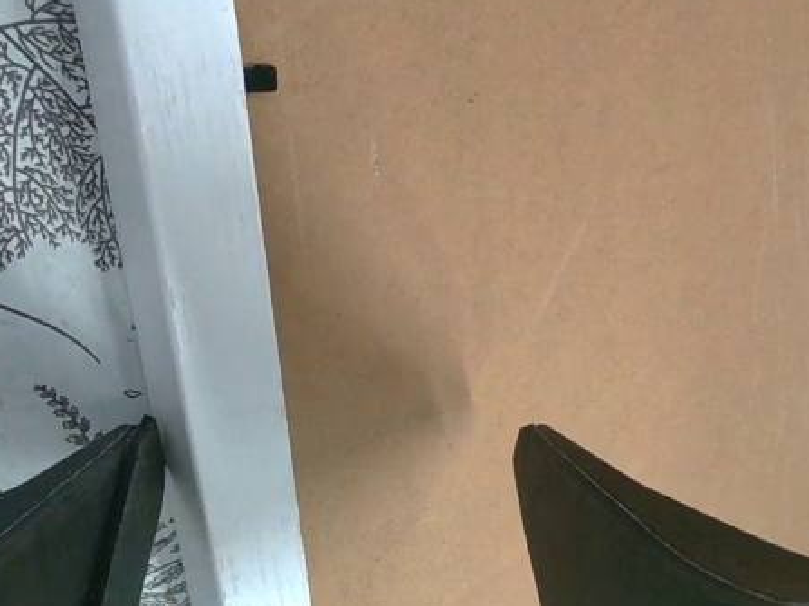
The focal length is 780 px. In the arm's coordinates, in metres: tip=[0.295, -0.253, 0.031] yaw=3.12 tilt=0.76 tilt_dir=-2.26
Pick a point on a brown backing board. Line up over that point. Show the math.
Brown backing board: at (661, 127)
Going straight down, the gripper lands at: (316, 419)
Offset right in the picture ~ 0.087 m
Offset up in the picture ~ 0.056 m
Picture right, in the arm's axes = (cos(yaw), sin(yaw)) = (cos(3.12), sin(3.12)) = (-1.000, 0.022)
Picture up, in the arm's axes = (-sin(yaw), cos(yaw)) = (-0.022, -1.000)
Move = offset right * picture right + offset up * picture up = 0.087 * (-1.000, 0.022) + 0.056 * (-0.022, -1.000) = (-0.088, -0.054) m
Goal = tip + move = (0.295, -0.253) + (-0.088, -0.054) = (0.207, -0.307) m
Distance to move = sqrt((-0.088)**2 + (-0.054)**2) = 0.103 m
Lined up already (within 0.02 m)? 0.103 >= 0.02, so no
